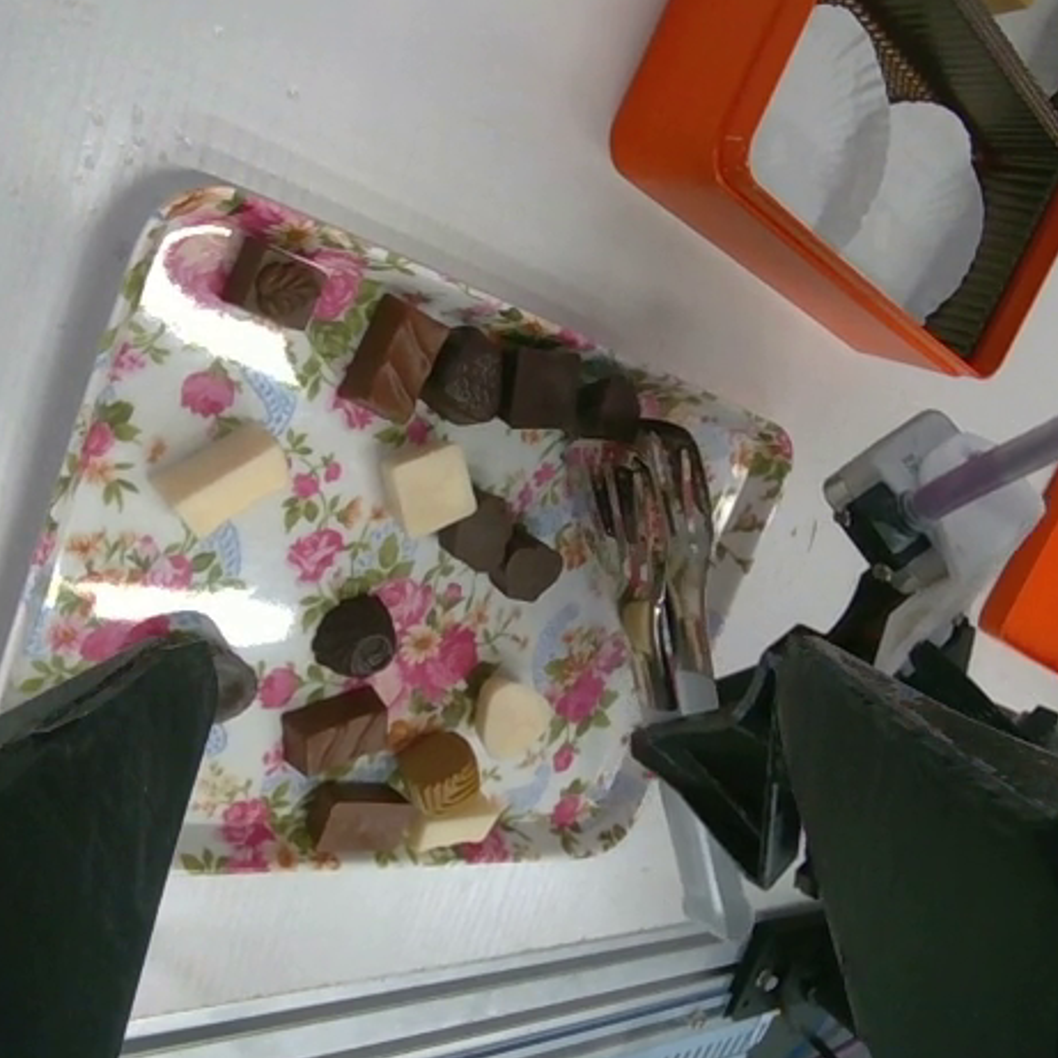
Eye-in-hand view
Say someone nudges the flowered tray at (200, 370) straight toward the middle of the picture. Would it slide left or right? -> Right
Should a centred tool travel towards or away from the right side of the frame to grab the flowered tray at (200, 370)? -> Away from
